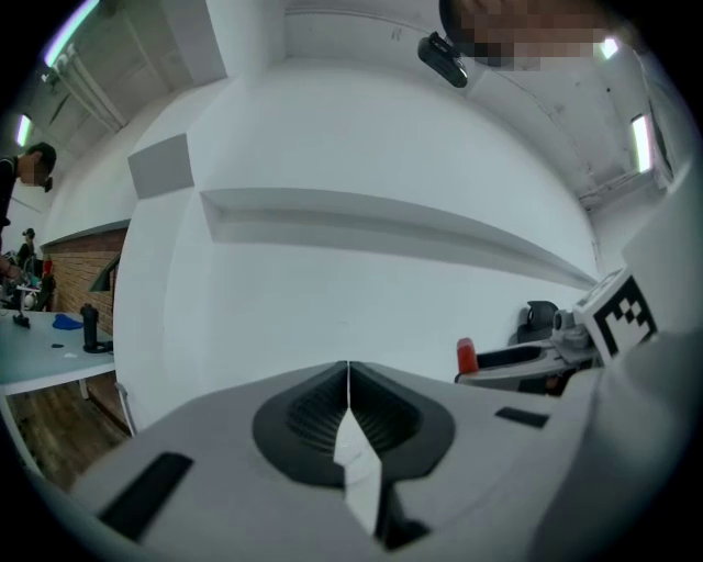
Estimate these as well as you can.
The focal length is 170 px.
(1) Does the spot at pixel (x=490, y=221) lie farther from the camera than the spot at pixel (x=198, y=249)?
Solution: Yes.
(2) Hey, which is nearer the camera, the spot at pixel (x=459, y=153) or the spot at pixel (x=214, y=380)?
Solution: The spot at pixel (x=214, y=380).
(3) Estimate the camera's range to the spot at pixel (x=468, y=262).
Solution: 712 mm.
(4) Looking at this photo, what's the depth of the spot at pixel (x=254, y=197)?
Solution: 514 mm.
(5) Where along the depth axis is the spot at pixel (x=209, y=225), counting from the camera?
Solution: 521 mm.
